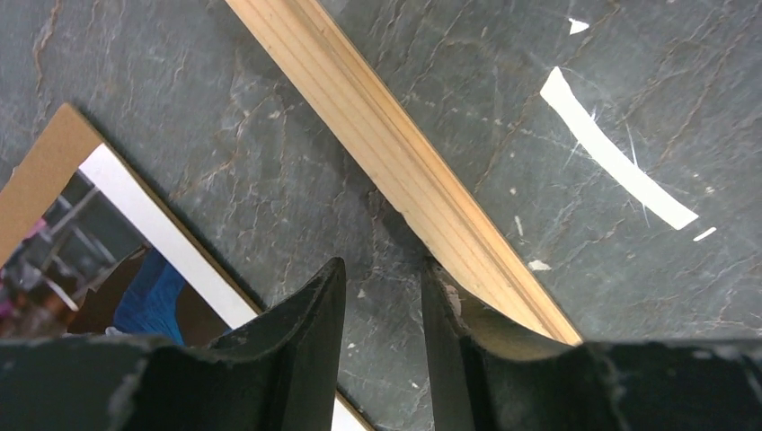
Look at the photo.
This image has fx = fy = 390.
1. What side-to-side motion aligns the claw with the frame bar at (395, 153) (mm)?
5 mm to the right
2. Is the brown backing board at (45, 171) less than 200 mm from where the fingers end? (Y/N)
Y
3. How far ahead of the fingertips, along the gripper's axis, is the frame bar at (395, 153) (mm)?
around 18 mm
